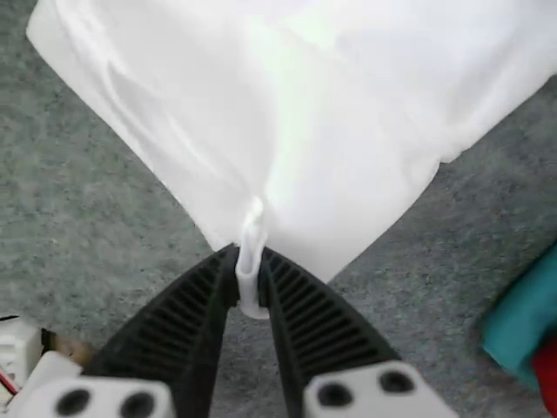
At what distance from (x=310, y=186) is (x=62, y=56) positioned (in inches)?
3.94

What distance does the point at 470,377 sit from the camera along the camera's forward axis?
0.21 m

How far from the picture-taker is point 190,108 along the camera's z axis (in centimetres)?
14.4

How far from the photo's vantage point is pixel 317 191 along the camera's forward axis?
15.4 centimetres

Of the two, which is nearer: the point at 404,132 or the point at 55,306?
the point at 404,132

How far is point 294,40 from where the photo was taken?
13.7 centimetres

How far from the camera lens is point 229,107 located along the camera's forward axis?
0.473ft

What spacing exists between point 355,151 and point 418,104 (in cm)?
2.8

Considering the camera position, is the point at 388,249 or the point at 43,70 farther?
the point at 388,249

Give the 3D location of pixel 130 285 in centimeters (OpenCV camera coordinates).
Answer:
(-6.5, 3.7, 17.9)

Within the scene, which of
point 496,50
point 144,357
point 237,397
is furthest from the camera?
point 237,397

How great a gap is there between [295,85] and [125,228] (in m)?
0.09

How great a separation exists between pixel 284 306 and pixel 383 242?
8.6 centimetres

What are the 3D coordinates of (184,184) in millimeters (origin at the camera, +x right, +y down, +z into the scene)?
(-35, -8, 155)

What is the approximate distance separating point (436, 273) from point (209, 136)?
11.8 cm

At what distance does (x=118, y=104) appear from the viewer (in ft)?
0.47

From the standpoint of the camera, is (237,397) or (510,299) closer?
(510,299)

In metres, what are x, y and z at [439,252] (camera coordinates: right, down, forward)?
(0.073, 0.021, 0.176)

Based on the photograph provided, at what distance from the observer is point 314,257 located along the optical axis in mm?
164

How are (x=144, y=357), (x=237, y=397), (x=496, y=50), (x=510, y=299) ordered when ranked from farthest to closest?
(x=237, y=397) → (x=510, y=299) → (x=496, y=50) → (x=144, y=357)

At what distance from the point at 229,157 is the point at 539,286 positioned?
0.14 m

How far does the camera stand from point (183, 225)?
0.17m

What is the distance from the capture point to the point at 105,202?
6.41 inches
